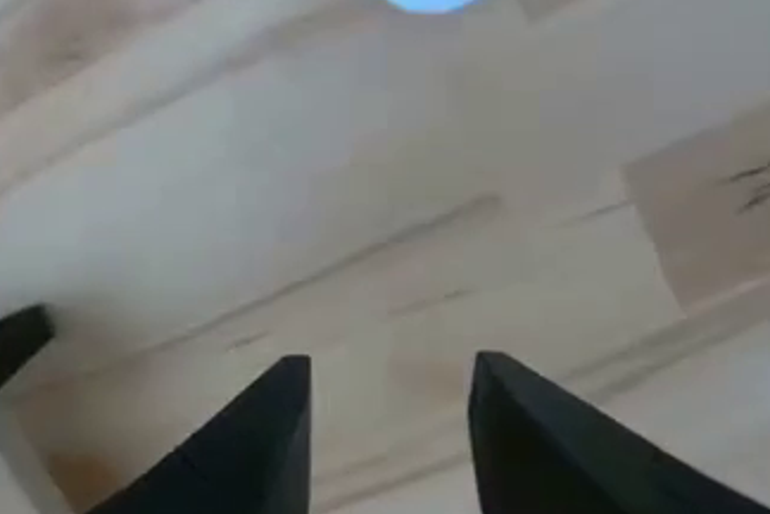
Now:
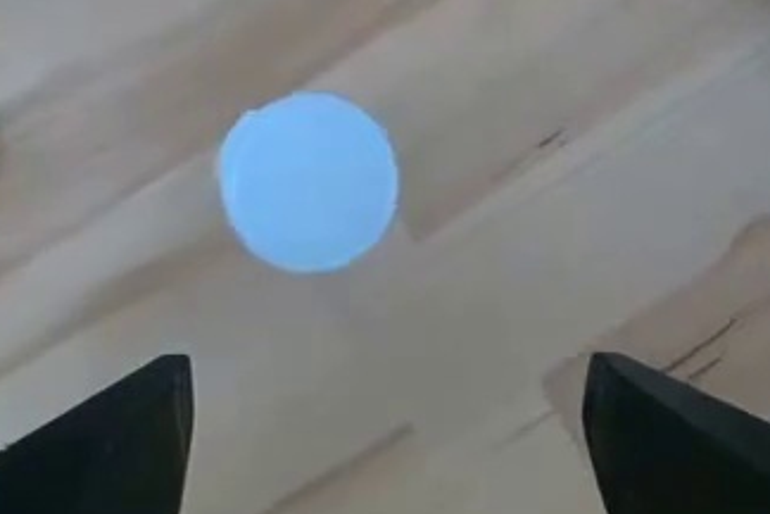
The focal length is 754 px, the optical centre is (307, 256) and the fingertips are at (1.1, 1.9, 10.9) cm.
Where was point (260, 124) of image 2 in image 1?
out of view
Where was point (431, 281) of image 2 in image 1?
[537, 64]
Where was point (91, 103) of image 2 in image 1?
out of view
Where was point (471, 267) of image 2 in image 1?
[577, 55]
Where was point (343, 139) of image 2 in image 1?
out of view
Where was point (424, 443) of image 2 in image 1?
[507, 213]
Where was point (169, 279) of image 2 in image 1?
[305, 36]
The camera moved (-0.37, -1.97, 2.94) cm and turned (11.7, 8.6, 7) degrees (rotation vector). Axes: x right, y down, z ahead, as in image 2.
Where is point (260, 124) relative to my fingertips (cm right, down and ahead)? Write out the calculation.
In image 1: out of view, so can't triangulate
Depth by eye ≈ 11.3 cm
Right of the camera = (x − centre x) × depth / focal length = (260 − 307) × 11.3 / 754 = -0.7 cm
Down from the camera = (y − centre y) × depth / focal length = (124 − 256) × 11.3 / 754 = -2.0 cm
Offset = (right, down, depth) − fingertips = (-0.7, -2.0, 11.3) − (1.1, 1.9, 10.9) = (-1.8, -3.9, 0.4) cm
Between the fingers? no
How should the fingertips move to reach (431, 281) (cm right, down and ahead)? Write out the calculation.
In image 1: (537, 64)
Lens distortion: small
Without the rotation = (537, 64) rotated by (-11.7, -8.6, -7) degrees = (398, 207)
Parallax in y = 207 − 281 = -74 px
Pixels from centre = 207 − 256 = -49 px
Depth = (focal length × move down − pixels from centre × move ahead) / parallax = (754 × (-1.97) − (-49) × 2.94) / (-74) = (-1485.38 − (-144.06)) / (-74) = -1341.32 / (-74) = 18.1 cm
Right of the camera = (x − centre x) × depth / focal length = (431 − 307) × 18.1 / 754 = 3.0 cm
Down from the camera = (y − centre y) × depth / focal length = (281 − 256) × 18.1 / 754 = 0.6 cm
Offset = (right, down, depth) − fingertips = (3.0, 0.6, 18.1) − (1.1, 1.9, 10.9) = (1.9, -1.3, 7.2) cm
Between the fingers? no
